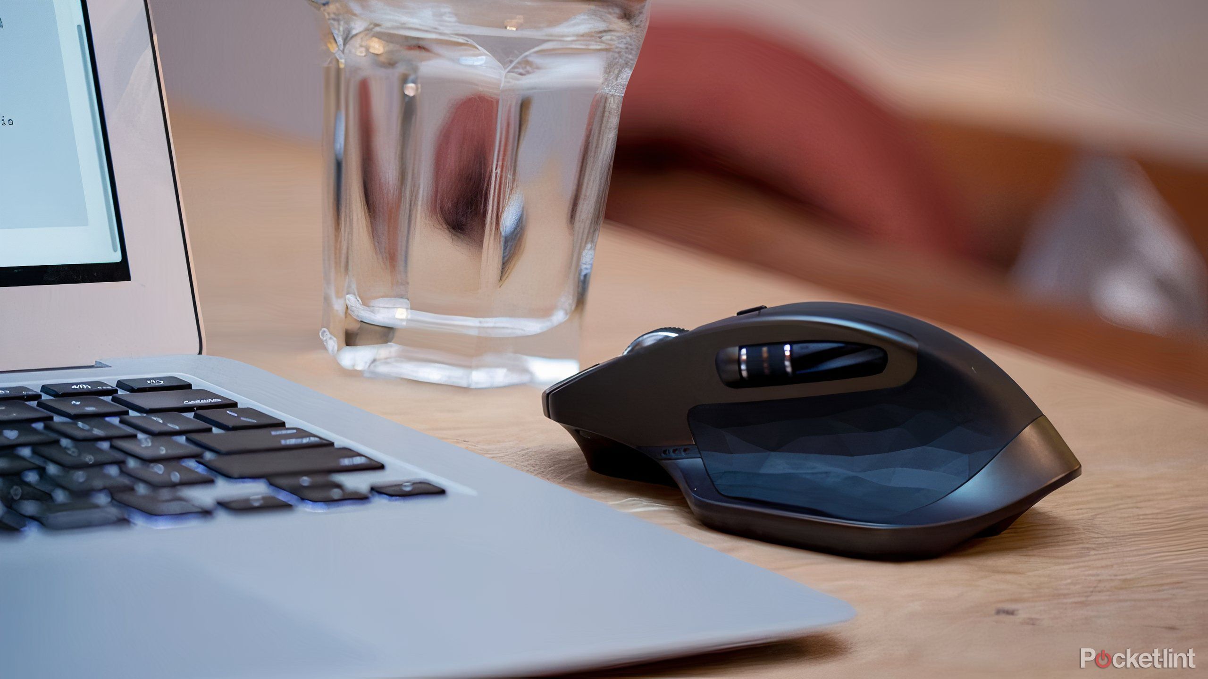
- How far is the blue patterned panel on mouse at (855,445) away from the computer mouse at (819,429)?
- About 0.3 inches.
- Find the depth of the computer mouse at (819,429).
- About 13.5 inches.
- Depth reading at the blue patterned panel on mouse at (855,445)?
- About 13.4 inches.
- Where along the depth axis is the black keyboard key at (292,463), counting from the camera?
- About 11.7 inches.
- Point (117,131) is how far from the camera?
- About 15.9 inches.
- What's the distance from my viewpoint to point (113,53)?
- About 15.9 inches.
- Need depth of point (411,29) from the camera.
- About 19.5 inches.
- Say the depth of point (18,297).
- About 15.1 inches.
